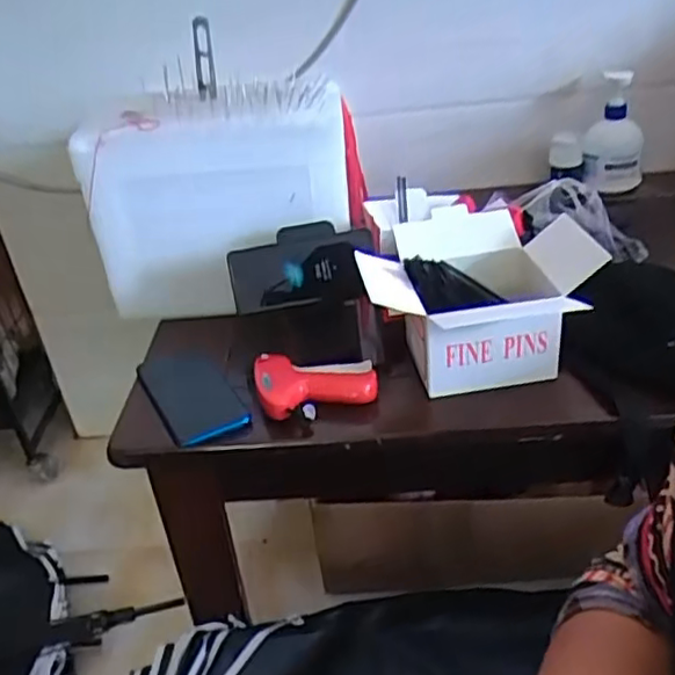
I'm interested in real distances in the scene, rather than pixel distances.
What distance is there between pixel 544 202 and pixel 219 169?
1.201ft

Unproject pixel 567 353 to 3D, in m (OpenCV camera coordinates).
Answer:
(0.218, 0.015, 0.679)

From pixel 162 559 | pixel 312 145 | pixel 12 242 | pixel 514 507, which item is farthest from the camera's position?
pixel 12 242

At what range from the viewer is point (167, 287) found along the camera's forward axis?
874 millimetres

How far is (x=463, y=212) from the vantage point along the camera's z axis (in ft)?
2.522

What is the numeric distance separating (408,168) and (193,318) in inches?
16.80

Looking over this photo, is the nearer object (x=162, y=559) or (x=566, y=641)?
(x=566, y=641)

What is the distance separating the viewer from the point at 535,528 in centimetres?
98.5

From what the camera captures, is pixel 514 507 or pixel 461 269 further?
pixel 514 507

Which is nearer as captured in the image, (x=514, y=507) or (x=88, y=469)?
(x=514, y=507)

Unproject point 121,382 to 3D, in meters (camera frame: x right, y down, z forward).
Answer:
(-0.423, 0.087, 1.402)

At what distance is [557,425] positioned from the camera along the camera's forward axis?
0.659 m

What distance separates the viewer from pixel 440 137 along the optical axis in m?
1.094

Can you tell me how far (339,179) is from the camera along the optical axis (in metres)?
0.867

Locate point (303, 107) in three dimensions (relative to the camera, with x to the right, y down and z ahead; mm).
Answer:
(-35, -236, 736)

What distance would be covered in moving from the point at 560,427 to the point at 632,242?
0.290 meters

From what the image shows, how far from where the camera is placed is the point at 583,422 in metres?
0.657

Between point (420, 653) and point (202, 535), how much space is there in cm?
27.6

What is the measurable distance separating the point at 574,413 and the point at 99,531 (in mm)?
971

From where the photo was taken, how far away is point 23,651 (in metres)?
0.959

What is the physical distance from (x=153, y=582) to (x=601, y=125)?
954mm

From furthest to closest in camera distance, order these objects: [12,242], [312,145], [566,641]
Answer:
[12,242]
[312,145]
[566,641]

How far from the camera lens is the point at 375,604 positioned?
0.887 m
